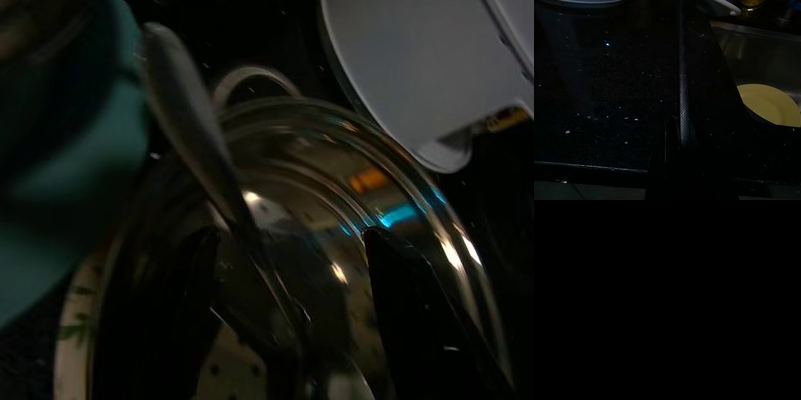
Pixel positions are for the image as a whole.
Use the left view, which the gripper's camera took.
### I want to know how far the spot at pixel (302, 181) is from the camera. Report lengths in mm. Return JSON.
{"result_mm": 201}

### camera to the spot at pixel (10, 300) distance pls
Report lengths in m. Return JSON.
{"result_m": 0.106}

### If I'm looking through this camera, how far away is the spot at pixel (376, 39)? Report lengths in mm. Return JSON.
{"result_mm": 263}

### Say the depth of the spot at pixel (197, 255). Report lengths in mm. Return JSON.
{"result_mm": 86}

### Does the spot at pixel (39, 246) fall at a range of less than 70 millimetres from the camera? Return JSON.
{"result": false}

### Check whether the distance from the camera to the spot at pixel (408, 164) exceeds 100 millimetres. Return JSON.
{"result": true}

